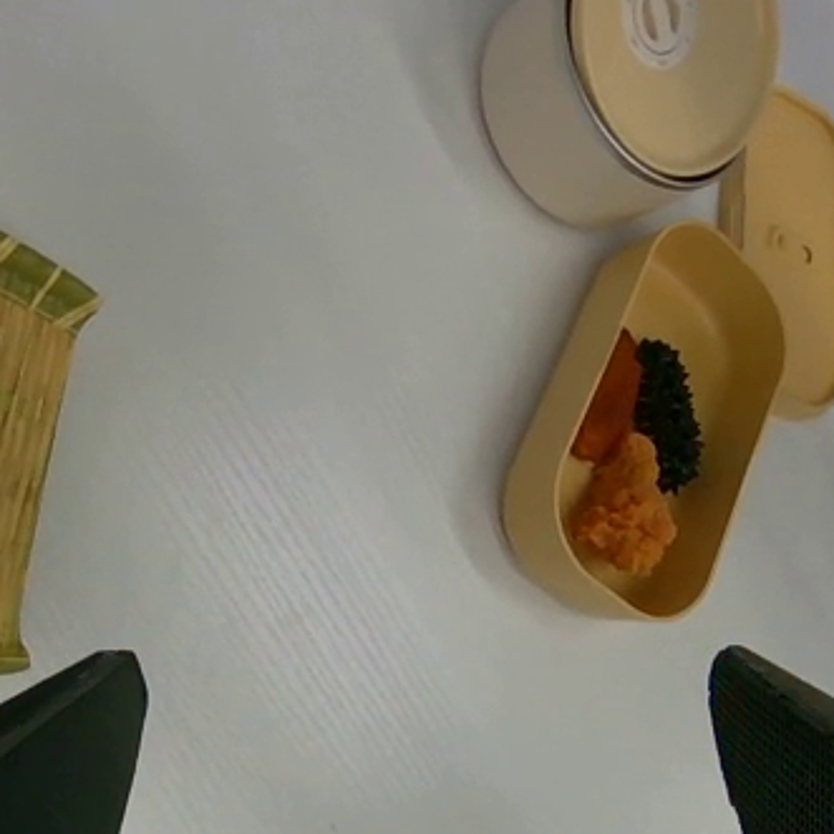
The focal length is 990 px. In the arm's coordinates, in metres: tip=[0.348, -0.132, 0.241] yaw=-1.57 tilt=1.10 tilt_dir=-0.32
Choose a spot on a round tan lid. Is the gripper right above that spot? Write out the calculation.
Round tan lid: at (676, 18)
Going straight down, the gripper lands at: (93, 680)
Error right in the picture: about 0.213 m
Error up in the picture: about 0.278 m
Picture right, in the arm's axes = (cos(yaw), sin(yaw)) = (cos(-1.57), sin(-1.57)) = (0.001, -1.000)
Picture up, in the arm's axes = (-sin(yaw), cos(yaw)) = (1.000, 0.001)
Move = error right * picture right + error up * picture up = 0.213 * (0.001, -1.000) + 0.278 * (1.000, 0.001) = (0.278, -0.213) m
Target = tip + move = (0.348, -0.132) + (0.278, -0.213) = (0.626, -0.345) m
Length of the move = sqrt(0.278^2 + (-0.213)^2) = 0.350 m
Lined up (within 0.02 m)? 0.350 >= 0.02, so no
